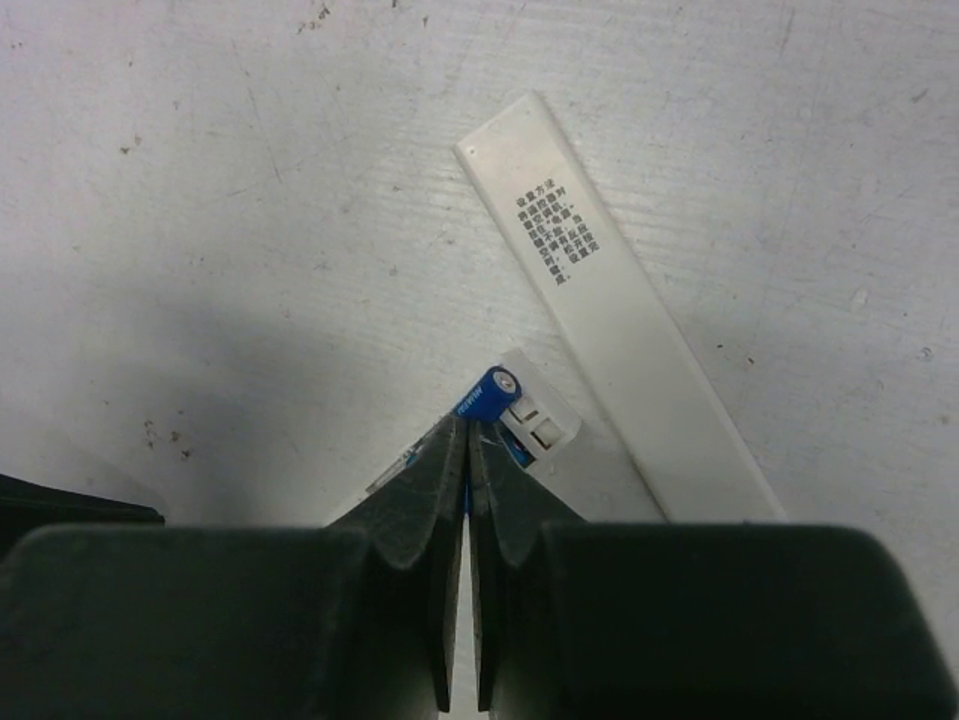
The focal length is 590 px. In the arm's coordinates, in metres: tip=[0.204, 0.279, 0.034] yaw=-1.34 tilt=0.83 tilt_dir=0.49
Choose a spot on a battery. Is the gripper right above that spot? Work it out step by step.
Battery: pixel (498, 389)
Spot straight below the gripper: (493, 413)
Offset right in the picture ~ 0.007 m
Offset up in the picture ~ 0.011 m
Picture right, in the arm's axes = (cos(yaw), sin(yaw)) = (cos(-1.34), sin(-1.34)) = (0.229, -0.973)
Picture up, in the arm's axes = (-sin(yaw), cos(yaw)) = (0.973, 0.229)
Move = offset right * picture right + offset up * picture up = 0.007 * (0.229, -0.973) + 0.011 * (0.973, 0.229) = (0.012, -0.004) m
Goal = tip + move = (0.204, 0.279) + (0.012, -0.004) = (0.216, 0.275) m
Length of the move = sqrt(0.012**2 + (-0.004)**2) = 0.013 m
Lined up (within 0.02 m)? 0.013 < 0.02, so yes
